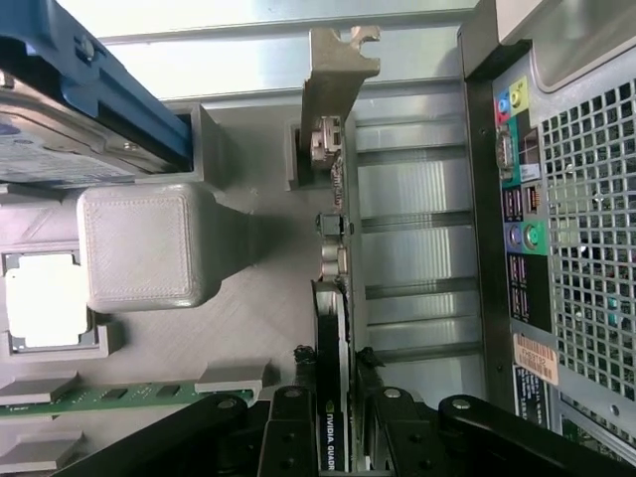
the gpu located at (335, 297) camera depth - 14.4 cm
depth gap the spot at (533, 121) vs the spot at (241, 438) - 8.9 cm
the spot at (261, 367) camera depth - 22.7 cm
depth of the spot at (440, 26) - 23.2 cm
